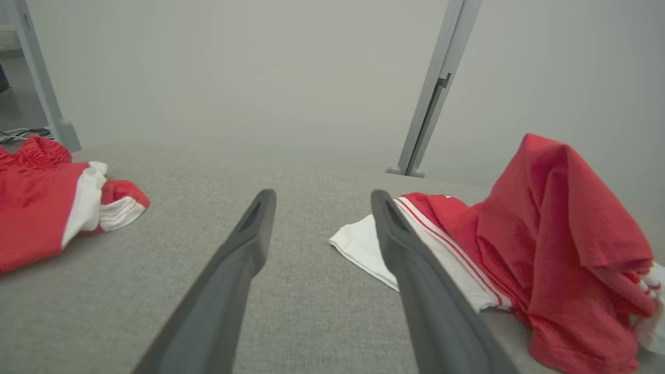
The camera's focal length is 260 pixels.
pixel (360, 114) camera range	0.67 metres.
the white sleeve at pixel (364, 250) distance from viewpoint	0.25 metres.
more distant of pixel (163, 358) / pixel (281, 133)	Pixel (281, 133).
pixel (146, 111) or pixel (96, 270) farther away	Pixel (146, 111).
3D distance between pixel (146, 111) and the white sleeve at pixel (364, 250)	0.75 metres.
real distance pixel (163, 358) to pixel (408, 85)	0.67 metres.
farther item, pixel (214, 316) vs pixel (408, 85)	Pixel (408, 85).
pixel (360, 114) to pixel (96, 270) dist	0.59 metres.
